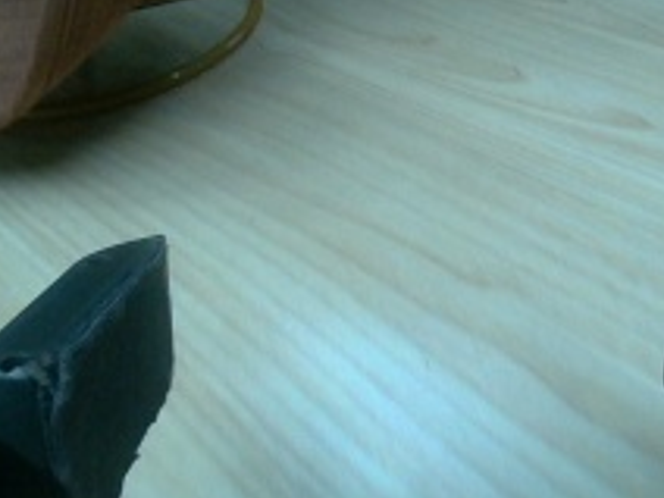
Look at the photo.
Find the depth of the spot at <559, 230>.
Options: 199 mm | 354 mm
199 mm
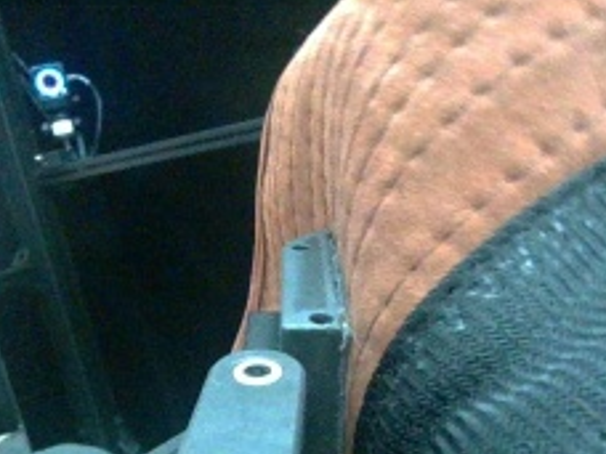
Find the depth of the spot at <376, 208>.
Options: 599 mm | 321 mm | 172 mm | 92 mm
92 mm
